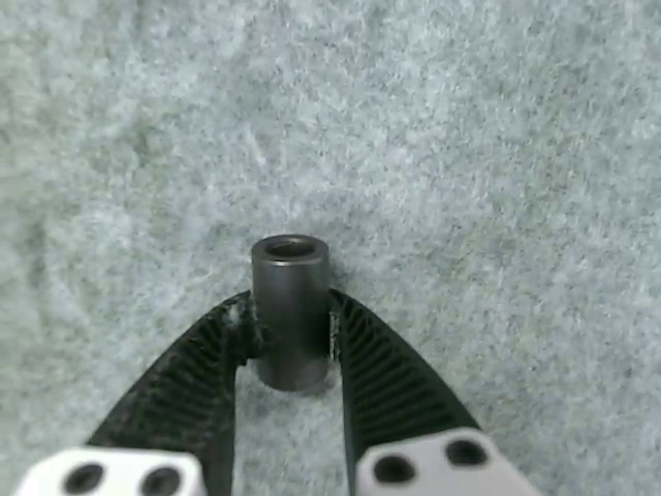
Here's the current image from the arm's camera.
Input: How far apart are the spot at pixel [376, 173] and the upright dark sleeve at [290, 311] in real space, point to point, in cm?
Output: approx. 4.5 cm
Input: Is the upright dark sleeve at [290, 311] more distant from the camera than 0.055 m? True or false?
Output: true
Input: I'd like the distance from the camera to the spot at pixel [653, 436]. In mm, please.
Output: approx. 151 mm
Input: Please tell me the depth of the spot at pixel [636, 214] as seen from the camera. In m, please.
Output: approx. 0.144 m
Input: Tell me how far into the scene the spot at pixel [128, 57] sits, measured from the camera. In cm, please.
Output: approx. 11.2 cm
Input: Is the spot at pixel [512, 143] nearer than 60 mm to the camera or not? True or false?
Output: false
